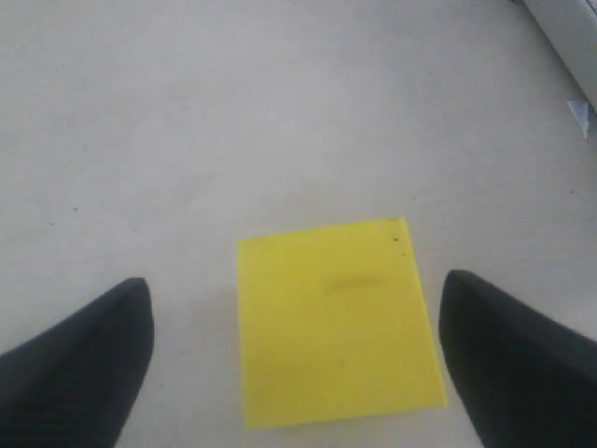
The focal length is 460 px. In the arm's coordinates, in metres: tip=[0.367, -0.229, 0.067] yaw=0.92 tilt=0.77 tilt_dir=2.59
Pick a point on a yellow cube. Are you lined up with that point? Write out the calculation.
Yellow cube: pixel (337, 340)
Where the gripper would land if lowered straight down: (310, 339)
Gap right in the image ≈ 0.009 m
Gap up in the image ≈ 0.000 m
Image right, in the arm's axes = (cos(yaw), sin(yaw)) = (cos(0.92), sin(0.92)) = (0.606, 0.796)
Image up, in the arm's axes = (-sin(yaw), cos(yaw)) = (-0.796, 0.606)
Move = gap right × image right + gap up × image up = 0.009 × (0.606, 0.796) + 0.000 × (-0.796, 0.606) = (0.005, 0.007) m
Goal = tip + move = (0.367, -0.229) + (0.005, 0.007) = (0.372, -0.222) m
Distance to move = √(0.005² + 0.007²) = 0.009 m
Lined up (within 0.02 m)? 0.009 < 0.02, so yes
